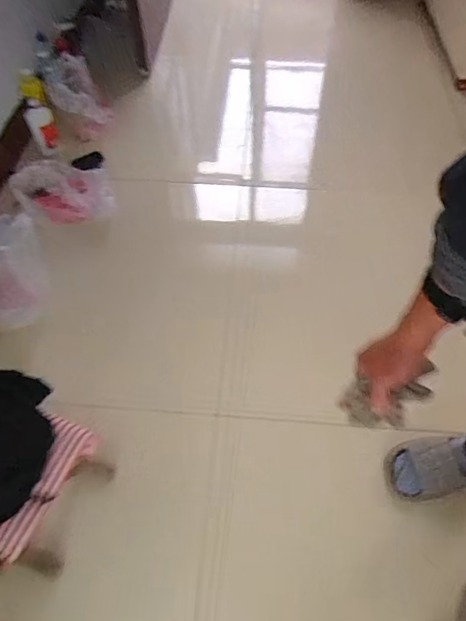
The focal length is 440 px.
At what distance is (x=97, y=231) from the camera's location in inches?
57.82

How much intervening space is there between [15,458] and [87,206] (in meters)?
0.962

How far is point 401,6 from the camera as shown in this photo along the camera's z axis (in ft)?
6.656

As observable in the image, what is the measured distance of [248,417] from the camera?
1.011 m

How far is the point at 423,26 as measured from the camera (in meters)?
2.171

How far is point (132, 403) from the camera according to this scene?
3.429 feet

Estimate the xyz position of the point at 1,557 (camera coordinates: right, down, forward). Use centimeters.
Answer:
(-32.1, 34.3, 60.6)

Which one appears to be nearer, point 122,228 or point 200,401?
point 200,401

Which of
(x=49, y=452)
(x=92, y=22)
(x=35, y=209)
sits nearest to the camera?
(x=49, y=452)

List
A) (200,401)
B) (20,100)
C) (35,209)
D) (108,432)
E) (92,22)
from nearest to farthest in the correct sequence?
(108,432) < (200,401) < (35,209) < (20,100) < (92,22)

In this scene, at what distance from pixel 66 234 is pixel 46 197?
0.128 m

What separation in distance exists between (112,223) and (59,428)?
37.48 inches

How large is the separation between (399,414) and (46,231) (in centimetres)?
116.5

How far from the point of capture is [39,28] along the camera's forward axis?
1479mm

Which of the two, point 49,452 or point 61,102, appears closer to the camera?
point 49,452

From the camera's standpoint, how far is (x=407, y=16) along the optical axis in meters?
2.061

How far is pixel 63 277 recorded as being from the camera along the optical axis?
3.927ft

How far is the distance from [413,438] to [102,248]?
111.1cm

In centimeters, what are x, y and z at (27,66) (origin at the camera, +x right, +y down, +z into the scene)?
(-73.6, -87.6, 156.5)

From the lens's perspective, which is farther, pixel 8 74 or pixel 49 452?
pixel 8 74

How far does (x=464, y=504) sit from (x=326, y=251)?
1.197 m

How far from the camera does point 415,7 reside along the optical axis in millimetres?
2079

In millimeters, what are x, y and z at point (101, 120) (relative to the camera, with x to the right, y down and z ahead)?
(-466, -671, 1543)
